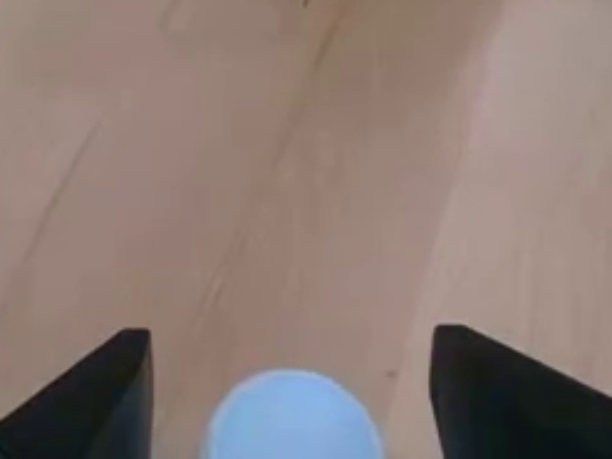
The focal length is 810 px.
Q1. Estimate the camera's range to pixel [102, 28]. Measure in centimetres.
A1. 22 centimetres.

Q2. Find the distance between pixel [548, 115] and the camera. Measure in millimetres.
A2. 249 millimetres.

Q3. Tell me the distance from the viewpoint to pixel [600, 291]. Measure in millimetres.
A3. 222 millimetres.

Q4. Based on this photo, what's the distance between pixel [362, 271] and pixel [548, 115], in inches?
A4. 3 inches.

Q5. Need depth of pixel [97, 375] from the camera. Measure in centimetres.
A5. 9 centimetres.

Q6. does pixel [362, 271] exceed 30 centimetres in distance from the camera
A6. No.

